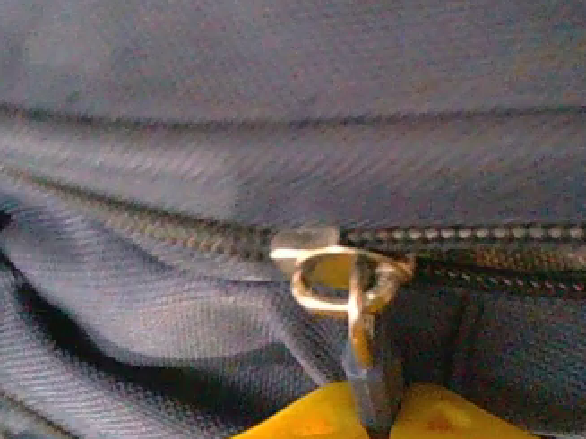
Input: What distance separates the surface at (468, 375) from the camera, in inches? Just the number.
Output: 3.4
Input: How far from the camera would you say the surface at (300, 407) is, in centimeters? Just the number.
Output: 8.6
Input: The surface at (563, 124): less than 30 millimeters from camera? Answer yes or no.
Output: No
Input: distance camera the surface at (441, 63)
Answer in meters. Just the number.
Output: 0.068
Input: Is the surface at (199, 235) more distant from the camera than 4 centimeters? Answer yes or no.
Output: Yes
